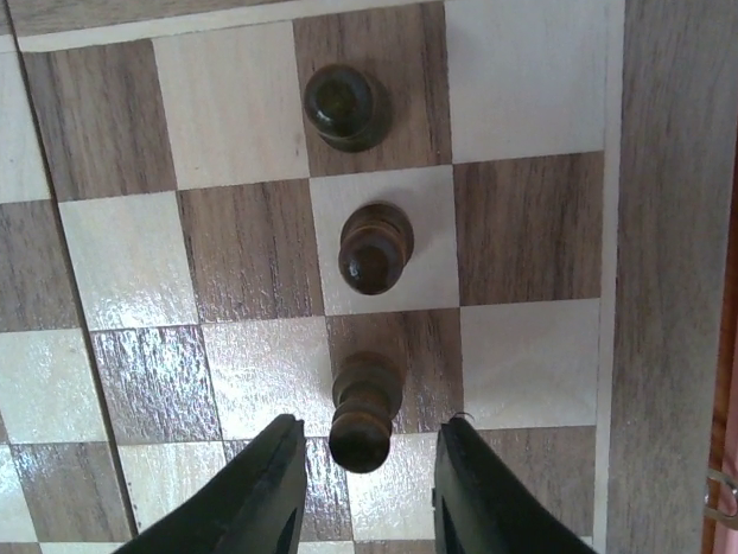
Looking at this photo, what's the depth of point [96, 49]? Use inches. About 3.7 inches.
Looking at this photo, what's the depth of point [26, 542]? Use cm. About 12.8 centimeters.
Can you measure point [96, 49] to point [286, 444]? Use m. About 0.088 meters.
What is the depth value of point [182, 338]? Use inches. About 4.3 inches.
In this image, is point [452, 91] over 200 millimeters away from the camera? Nope.
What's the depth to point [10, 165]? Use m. About 0.102 meters.
